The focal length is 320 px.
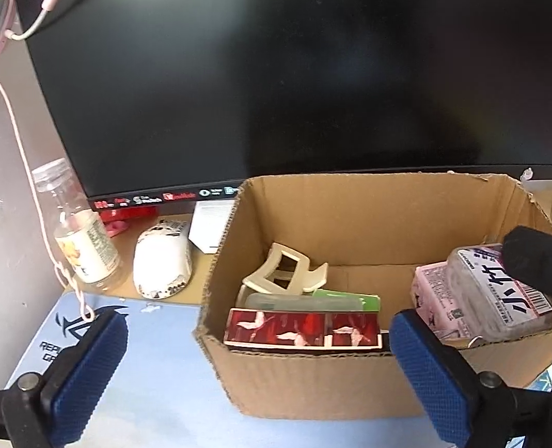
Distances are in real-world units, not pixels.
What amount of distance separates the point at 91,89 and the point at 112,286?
21.3 centimetres

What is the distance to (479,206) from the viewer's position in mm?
240

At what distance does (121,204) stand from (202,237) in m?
0.095

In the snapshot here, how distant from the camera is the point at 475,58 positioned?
0.605 feet

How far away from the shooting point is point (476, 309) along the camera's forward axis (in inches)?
6.71

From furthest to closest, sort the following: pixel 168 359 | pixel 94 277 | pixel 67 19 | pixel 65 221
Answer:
pixel 94 277 → pixel 65 221 → pixel 168 359 → pixel 67 19

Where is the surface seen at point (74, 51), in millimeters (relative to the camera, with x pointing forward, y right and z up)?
(181, -152, 133)

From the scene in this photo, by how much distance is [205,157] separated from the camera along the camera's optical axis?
0.812ft

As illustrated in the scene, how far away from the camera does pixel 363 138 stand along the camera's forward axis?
0.235 m

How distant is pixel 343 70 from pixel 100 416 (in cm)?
32.1

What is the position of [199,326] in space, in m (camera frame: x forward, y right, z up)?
(0.141, -0.035, -0.048)

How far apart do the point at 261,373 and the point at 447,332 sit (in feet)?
0.438

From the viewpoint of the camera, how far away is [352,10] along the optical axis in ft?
0.565

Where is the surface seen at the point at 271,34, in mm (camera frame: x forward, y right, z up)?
(186, -2, 126)

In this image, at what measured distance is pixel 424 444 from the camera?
0.160 meters

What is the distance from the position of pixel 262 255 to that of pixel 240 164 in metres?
0.083

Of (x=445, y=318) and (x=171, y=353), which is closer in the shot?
(x=445, y=318)

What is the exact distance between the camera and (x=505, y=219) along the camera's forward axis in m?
0.229

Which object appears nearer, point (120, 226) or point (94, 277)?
point (94, 277)

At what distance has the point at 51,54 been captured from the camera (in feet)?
0.588

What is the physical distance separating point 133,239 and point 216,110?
0.244 m

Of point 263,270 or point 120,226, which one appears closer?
point 263,270

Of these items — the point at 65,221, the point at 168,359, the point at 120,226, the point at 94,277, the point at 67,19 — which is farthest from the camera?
the point at 120,226
